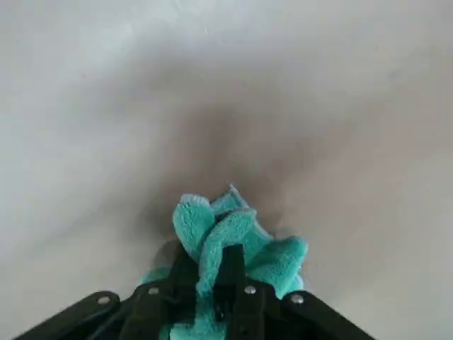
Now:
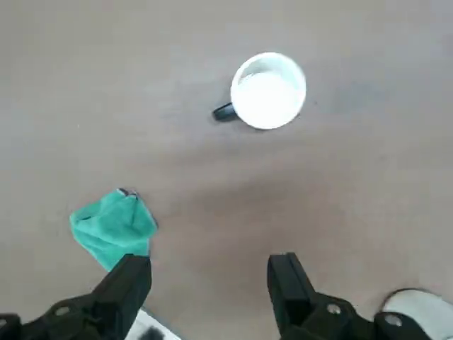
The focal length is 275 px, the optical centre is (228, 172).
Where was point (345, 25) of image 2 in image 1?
out of view
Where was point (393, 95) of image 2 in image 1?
out of view
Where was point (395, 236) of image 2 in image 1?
out of view
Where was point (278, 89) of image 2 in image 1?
out of view
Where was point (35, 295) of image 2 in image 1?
out of view
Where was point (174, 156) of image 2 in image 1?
[114, 66]
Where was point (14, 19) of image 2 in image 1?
out of view
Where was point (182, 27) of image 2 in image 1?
out of view
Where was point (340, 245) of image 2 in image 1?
out of view
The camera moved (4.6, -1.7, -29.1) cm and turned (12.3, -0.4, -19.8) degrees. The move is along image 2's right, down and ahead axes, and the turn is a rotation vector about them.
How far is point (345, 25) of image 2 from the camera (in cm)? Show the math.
Match in image 1: out of view, so can't triangulate
Estimated depth ≈ 41.8 cm
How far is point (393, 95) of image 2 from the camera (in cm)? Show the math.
Match in image 1: out of view, so can't triangulate
Estimated depth ≈ 44.2 cm
